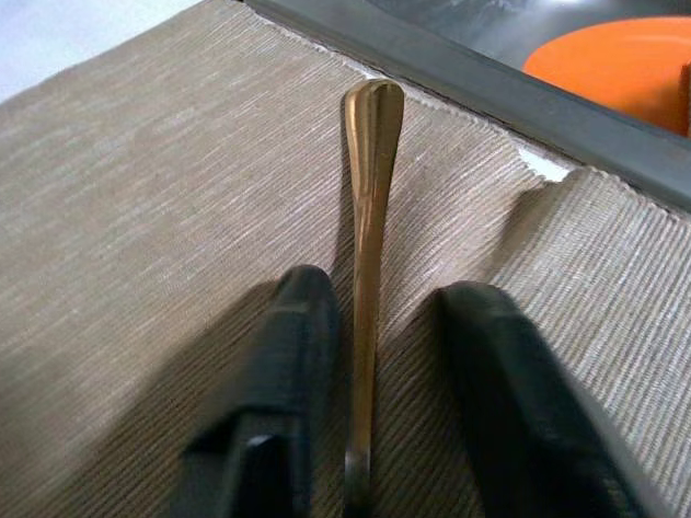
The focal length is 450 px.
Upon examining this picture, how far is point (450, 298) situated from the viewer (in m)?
0.10

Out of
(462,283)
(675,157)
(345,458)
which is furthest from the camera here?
(675,157)

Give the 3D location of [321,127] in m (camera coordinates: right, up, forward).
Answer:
(-0.008, 0.042, 0.140)

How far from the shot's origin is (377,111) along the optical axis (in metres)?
0.14

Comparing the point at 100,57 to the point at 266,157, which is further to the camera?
the point at 100,57

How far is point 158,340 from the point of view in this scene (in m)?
0.10

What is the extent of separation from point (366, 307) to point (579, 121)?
0.314ft

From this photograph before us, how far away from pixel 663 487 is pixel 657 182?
81 millimetres

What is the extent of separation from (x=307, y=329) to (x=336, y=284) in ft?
0.11

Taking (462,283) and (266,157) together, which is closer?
(462,283)

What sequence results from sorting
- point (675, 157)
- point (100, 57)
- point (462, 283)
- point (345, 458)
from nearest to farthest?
point (345, 458) < point (462, 283) < point (675, 157) < point (100, 57)

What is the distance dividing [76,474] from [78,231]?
0.213ft

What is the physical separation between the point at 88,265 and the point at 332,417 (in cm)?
7.8

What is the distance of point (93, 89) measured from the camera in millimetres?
157

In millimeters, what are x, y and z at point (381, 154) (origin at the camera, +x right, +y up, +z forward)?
(11, 30, 129)

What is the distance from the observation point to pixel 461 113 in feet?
0.46

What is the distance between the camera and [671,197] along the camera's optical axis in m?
0.12

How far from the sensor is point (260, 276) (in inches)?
4.43

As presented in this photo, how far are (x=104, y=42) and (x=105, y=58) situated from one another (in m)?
0.01

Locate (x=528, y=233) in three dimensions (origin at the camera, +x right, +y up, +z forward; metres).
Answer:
(0.048, 0.006, 0.113)

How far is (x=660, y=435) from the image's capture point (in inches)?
3.41

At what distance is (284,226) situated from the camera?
0.395ft

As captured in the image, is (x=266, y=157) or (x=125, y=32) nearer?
(x=266, y=157)
